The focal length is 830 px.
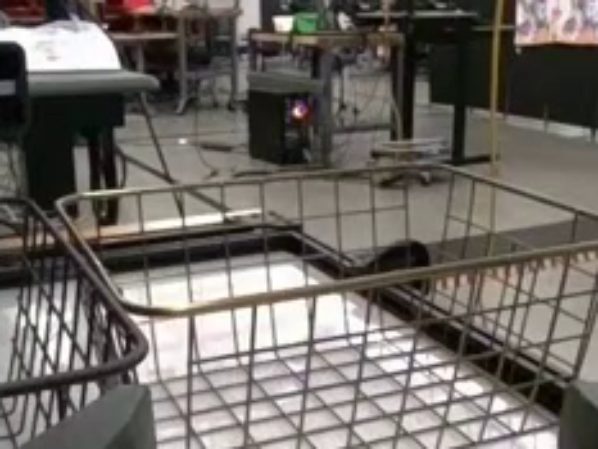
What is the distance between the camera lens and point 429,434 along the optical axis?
0.497m

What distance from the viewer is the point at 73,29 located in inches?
59.11

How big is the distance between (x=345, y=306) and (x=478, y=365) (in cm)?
12.3

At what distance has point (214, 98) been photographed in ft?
17.877

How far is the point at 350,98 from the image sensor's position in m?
5.165

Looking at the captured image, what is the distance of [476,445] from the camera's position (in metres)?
0.482

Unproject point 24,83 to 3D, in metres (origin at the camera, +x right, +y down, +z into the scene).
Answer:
(-0.188, -0.096, 0.571)

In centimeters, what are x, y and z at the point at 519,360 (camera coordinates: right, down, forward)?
(14.8, 9.2, 55.9)

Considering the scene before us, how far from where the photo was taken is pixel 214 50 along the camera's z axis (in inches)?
211.44

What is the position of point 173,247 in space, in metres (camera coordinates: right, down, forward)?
(-0.123, 0.023, 0.809)

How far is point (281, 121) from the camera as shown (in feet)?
15.359

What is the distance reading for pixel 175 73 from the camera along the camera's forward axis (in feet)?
17.378

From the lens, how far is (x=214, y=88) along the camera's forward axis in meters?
5.438
